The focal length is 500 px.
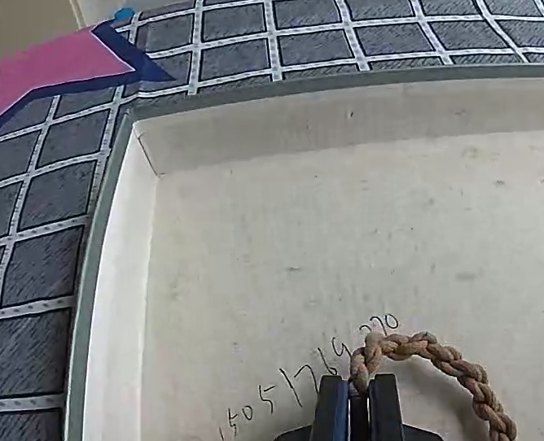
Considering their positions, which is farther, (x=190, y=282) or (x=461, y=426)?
(x=190, y=282)

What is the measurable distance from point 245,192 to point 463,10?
0.186 metres

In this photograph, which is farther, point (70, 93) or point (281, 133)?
point (70, 93)

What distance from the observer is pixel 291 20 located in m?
0.280

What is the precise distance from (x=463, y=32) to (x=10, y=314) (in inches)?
10.49

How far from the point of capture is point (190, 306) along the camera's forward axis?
167 mm

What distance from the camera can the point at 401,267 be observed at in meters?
0.162

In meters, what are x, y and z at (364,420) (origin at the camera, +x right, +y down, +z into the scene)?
(0.022, 0.049, 0.114)

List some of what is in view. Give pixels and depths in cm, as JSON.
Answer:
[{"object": "tray floor", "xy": [436, 225], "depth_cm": 17.1}]

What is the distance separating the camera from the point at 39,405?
154mm

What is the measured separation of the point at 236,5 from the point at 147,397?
0.244 m

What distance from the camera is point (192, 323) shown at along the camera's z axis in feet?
0.531

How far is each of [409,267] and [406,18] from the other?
0.175m

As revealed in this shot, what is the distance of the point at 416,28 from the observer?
0.262 m

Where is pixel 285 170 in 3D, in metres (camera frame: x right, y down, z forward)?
(0.005, -0.020, 0.198)

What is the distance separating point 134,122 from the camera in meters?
0.188

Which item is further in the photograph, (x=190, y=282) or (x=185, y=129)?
(x=185, y=129)

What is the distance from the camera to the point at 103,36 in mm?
305
